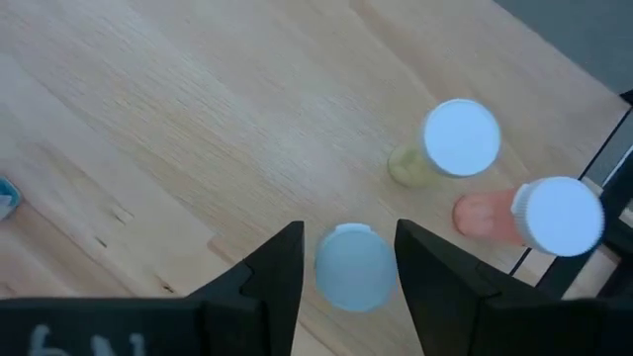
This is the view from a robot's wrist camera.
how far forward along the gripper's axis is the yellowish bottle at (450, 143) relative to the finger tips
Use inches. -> 0.3 inches
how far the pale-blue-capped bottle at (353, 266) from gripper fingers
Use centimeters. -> 1.3 centimeters
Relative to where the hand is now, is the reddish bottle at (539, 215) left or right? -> Right
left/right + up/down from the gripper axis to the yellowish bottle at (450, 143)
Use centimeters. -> Right by 3.2 centimeters and up by 3.0 centimeters
